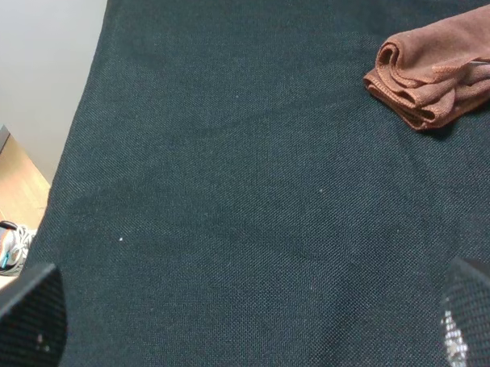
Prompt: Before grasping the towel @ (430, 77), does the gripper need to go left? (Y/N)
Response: N.

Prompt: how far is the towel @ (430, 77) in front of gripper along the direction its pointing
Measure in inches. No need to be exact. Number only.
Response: 12

